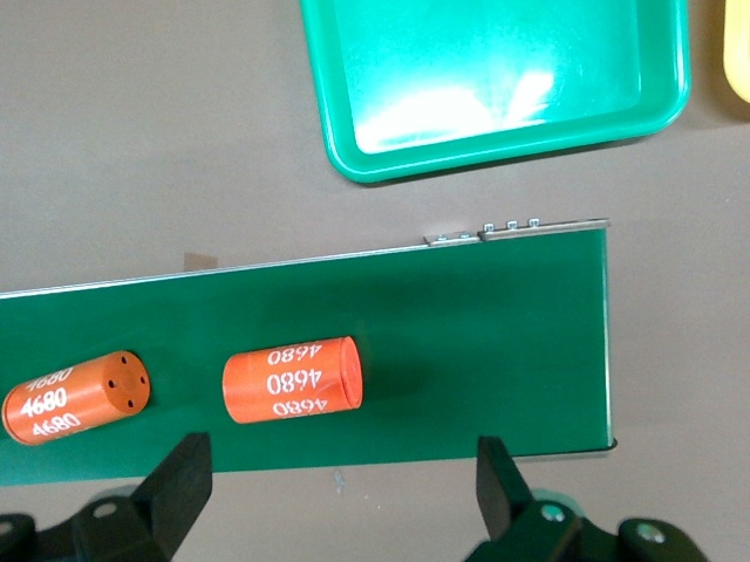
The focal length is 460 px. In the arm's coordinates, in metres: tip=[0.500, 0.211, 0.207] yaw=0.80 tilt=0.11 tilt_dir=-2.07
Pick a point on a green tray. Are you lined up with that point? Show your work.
Green tray: pixel (504, 145)
Going straight down, the gripper lands at: (381, 341)
Offset right in the image ≈ 0.086 m
Offset up in the image ≈ 0.132 m
Image right, in the arm's axes = (cos(yaw), sin(yaw)) = (cos(0.80), sin(0.80)) = (0.697, 0.717)
Image up, in the arm's axes = (-sin(yaw), cos(yaw)) = (-0.717, 0.697)
Move = offset right × image right + offset up × image up = 0.086 × (0.697, 0.717) + 0.132 × (-0.717, 0.697) = (-0.035, 0.154) m
Target = tip + move = (0.500, 0.211) + (-0.035, 0.154) = (0.465, 0.365) m
Length of the move = √((-0.035)² + 0.154²) = 0.158 m
Lined up (within 0.02 m)? 0.158 ≥ 0.02, so no
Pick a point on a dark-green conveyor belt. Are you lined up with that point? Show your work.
Dark-green conveyor belt: pixel (492, 340)
Going straight down, the gripper lands at: (381, 341)
Offset right in the image ≈ 0.074 m
Offset up in the image ≈ 0.002 m
Image right, in the arm's axes = (cos(yaw), sin(yaw)) = (cos(0.80), sin(0.80)) = (0.697, 0.717)
Image up, in the arm's axes = (-sin(yaw), cos(yaw)) = (-0.717, 0.697)
Move = offset right × image right + offset up × image up = 0.074 × (0.697, 0.717) + 0.002 × (-0.717, 0.697) = (0.050, 0.054) m
Target = tip + move = (0.500, 0.211) + (0.050, 0.054) = (0.550, 0.265) m
Length of the move = √(0.050² + 0.054²) = 0.074 m
Lined up (within 0.02 m)? 0.074 ≥ 0.02, so no
